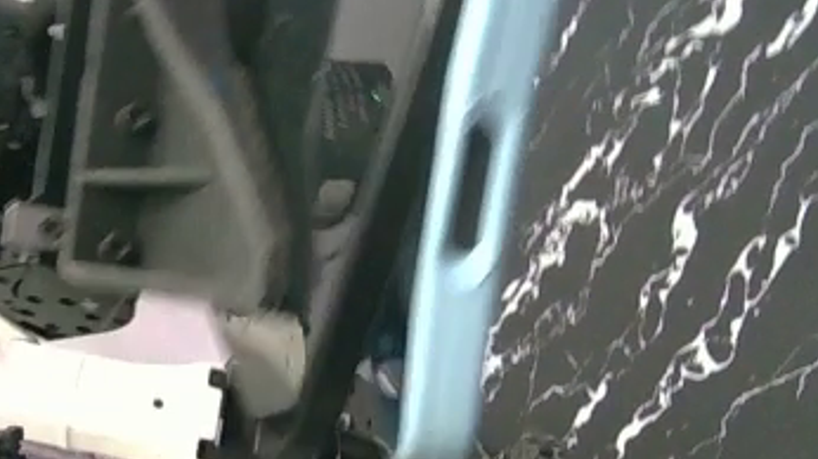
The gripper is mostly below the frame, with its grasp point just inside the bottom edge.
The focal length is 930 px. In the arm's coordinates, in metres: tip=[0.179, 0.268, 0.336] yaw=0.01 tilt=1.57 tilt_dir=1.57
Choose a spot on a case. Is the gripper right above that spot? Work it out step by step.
Case: at (492, 152)
Where the gripper would land: right of the image
Error right in the image ≈ 0.056 m, after correcting for the viewing angle (in raw pixels, the point is left of the landing spot)
Error up in the image ≈ 0.016 m
Image right, in the arm's axes = (cos(yaw), sin(yaw)) = (cos(0.01), sin(0.01)) = (1.000, 0.010)
Image up, in the arm's axes = (-sin(yaw), cos(yaw)) = (-0.010, 1.000)
Move = error right × image right + error up × image up = 0.056 × (1.000, 0.010) + 0.016 × (-0.010, 1.000) = (0.056, 0.017) m
Goal = tip + move = (0.179, 0.268) + (0.056, 0.017) = (0.235, 0.285) m
Length of the move = √(0.056² + 0.017²) = 0.059 m
Lined up (within 0.02 m)? 0.059 ≥ 0.02, so no
